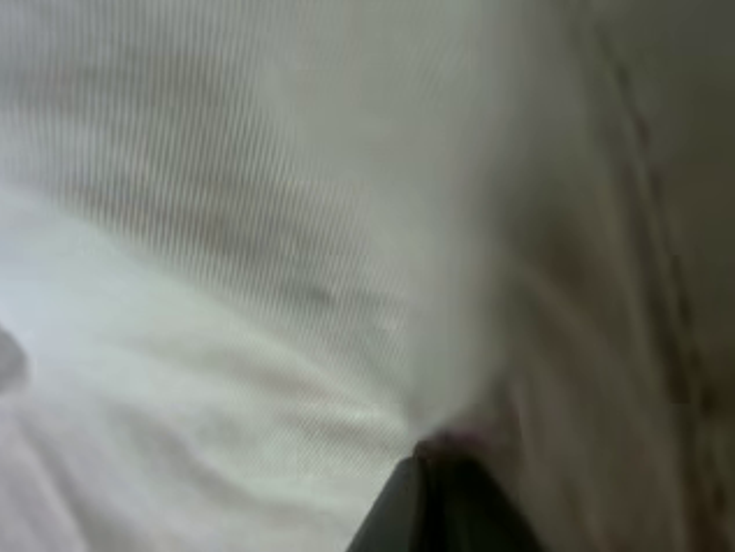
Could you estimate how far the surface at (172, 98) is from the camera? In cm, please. Approximately 12 cm.
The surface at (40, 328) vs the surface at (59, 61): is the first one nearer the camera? No.
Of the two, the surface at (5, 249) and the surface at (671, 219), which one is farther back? The surface at (5, 249).
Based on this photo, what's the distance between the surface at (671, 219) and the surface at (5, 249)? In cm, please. Approximately 13 cm.
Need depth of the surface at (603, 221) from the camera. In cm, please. Approximately 10 cm.
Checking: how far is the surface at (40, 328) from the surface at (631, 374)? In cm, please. Approximately 11 cm.
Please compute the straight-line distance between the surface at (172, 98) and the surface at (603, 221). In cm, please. Approximately 7 cm.
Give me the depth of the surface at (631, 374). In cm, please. Approximately 10 cm.
